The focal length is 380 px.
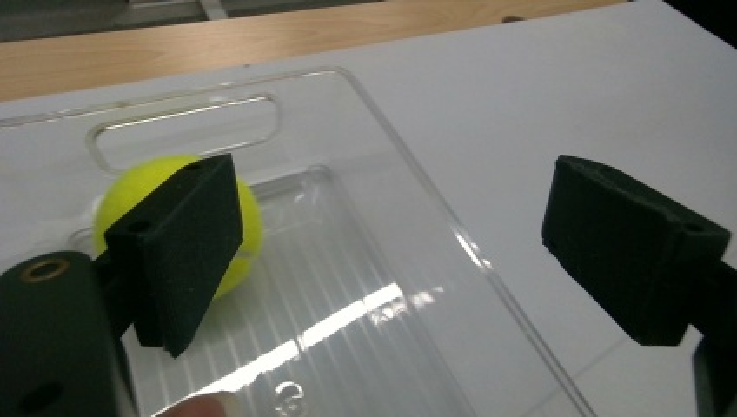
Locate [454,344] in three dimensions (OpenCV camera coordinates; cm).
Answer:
(4.5, 7.1, 19.7)

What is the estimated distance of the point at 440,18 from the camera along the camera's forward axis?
445 mm

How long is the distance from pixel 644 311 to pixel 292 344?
0.149 meters

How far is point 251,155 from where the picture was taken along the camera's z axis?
243 millimetres

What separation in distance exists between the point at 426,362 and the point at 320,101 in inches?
6.08

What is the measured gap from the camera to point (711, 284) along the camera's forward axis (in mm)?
64

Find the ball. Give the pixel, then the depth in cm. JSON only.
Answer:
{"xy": [131, 185], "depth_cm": 15.5}

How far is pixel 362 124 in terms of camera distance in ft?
0.802

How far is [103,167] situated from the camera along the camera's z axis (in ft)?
0.603

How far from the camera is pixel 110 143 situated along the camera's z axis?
231mm

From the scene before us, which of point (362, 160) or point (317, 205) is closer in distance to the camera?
point (317, 205)

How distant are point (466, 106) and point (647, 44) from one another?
0.314 m

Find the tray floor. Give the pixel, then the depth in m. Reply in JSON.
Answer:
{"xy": [348, 296], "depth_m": 0.201}

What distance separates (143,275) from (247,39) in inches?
13.75

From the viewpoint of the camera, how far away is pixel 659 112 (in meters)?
0.370

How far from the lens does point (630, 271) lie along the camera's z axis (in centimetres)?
7.4

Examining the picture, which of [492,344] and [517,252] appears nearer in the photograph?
[492,344]

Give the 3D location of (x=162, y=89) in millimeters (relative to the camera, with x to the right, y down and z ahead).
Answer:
(-153, -88, 277)

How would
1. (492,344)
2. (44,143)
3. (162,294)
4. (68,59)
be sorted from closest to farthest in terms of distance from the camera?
(162,294) < (44,143) < (492,344) < (68,59)
